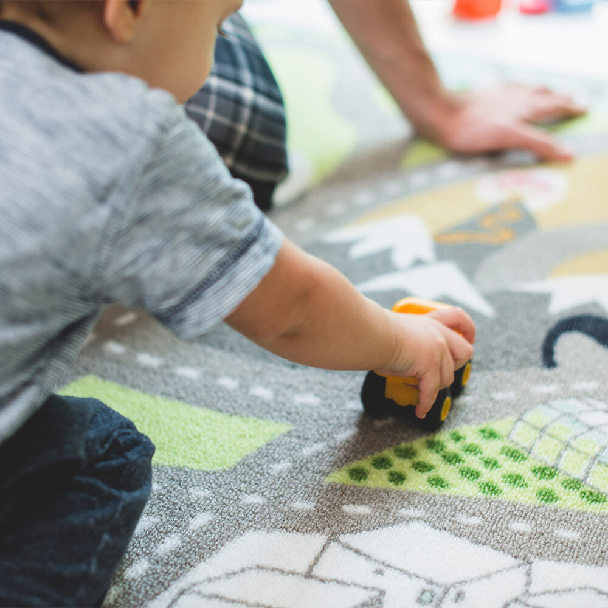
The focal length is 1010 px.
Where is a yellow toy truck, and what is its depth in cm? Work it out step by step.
Location: (407, 387)
Edge pixels: (402, 419), (429, 300)
Size in the image = √((429 − 402)² + (419 − 300)²) = 122 px
Physical size ≈ 8.0 cm
Depth = focal length × physical size / size in the image = 1010 × 8.0 / 122 = 66.2 cm
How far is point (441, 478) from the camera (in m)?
0.63
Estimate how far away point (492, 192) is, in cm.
91.0
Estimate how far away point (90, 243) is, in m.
0.49
